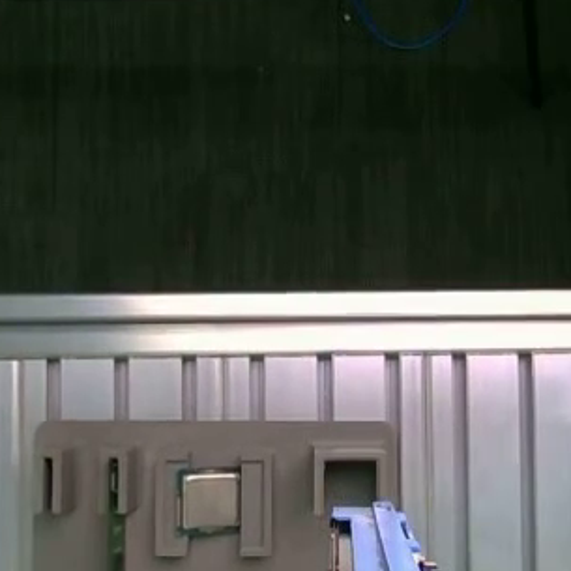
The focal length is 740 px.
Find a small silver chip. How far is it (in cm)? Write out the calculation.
Position in the image: (206, 491)
Endpoints: (209, 470), (209, 532)
Apparent span = 532 − 470 = 62 px
Actual span ≈ 3.4 cm
Distance from the camera = focal length × actual span / apparent span = 740 × 3.4 / 62 = 40.6 cm
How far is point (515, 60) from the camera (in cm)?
127.7
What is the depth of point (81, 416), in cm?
42.9
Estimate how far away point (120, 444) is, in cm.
41.8
